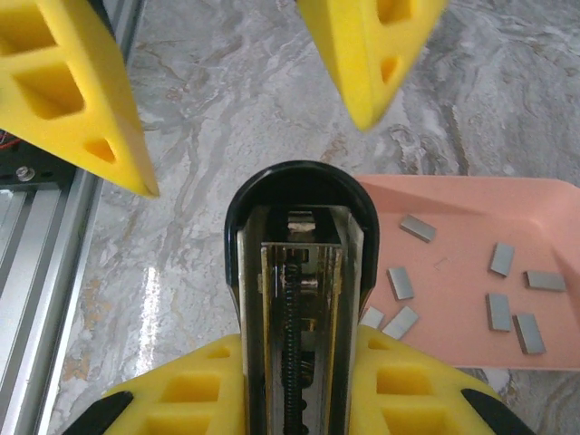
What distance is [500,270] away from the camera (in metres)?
0.261

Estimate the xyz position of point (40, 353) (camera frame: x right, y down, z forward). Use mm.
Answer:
(-175, 95, 244)

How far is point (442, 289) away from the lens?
26.0cm

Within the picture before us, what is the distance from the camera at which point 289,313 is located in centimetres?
6.2

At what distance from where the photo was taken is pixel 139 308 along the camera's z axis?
259 millimetres

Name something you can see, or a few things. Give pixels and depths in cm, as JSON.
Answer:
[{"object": "staples", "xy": [500, 258], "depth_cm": 26.6}, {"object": "open stapler", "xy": [294, 273], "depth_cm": 6.1}]

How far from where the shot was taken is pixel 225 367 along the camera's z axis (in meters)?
0.072

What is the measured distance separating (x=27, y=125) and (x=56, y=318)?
23.5 cm

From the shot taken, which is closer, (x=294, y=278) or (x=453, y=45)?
(x=294, y=278)

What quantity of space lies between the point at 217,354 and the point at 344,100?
78 mm

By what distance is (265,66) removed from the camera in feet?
1.270

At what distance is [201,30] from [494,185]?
1.196 ft

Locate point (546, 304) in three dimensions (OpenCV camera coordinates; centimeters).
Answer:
(18.4, 6.2, 25.3)

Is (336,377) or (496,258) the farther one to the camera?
(496,258)

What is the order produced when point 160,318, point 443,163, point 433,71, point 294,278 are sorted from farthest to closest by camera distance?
point 433,71, point 443,163, point 160,318, point 294,278

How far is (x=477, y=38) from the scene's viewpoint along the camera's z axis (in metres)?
0.408

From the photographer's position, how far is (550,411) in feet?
0.730

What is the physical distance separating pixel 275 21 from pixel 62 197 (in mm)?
310
